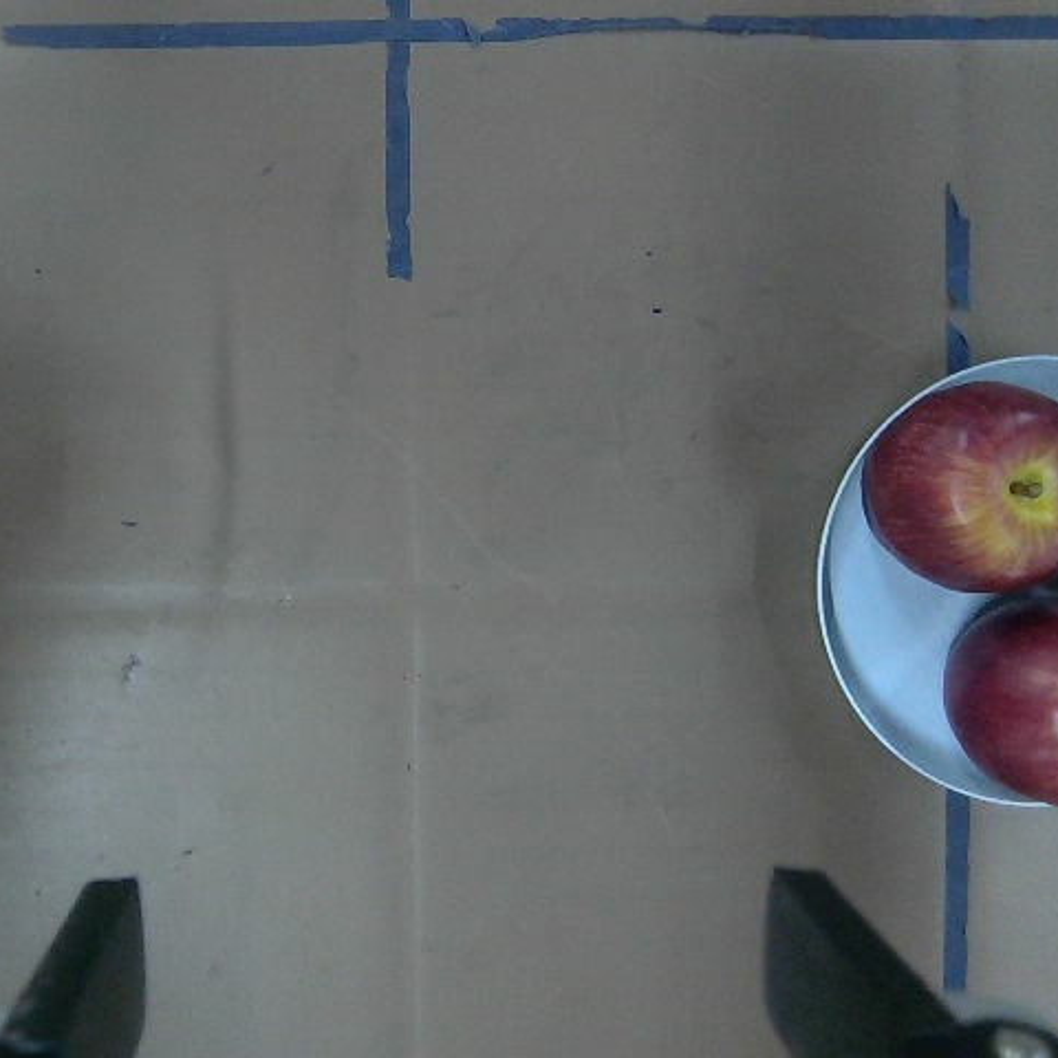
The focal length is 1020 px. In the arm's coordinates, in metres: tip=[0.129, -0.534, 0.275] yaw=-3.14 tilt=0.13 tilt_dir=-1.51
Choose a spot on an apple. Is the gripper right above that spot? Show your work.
Apple: at (968, 474)
Going straight down, the gripper lands at: (410, 693)
Gap right in the picture ≈ 0.197 m
Gap up in the picture ≈ 0.084 m
Picture right, in the arm's axes = (cos(yaw), sin(yaw)) = (cos(-3.14), sin(-3.14)) = (-1.000, -0.002)
Picture up, in the arm's axes = (-sin(yaw), cos(yaw)) = (0.002, -1.000)
Move = gap right * picture right + gap up * picture up = 0.197 * (-1.000, -0.002) + 0.084 * (0.002, -1.000) = (-0.197, -0.084) m
Target = tip + move = (0.129, -0.534) + (-0.197, -0.084) = (-0.068, -0.618) m
Length of the move = sqrt((-0.197)^2 + (-0.084)^2) = 0.214 m
Lined up (within 0.02 m)? 0.214 >= 0.02, so no
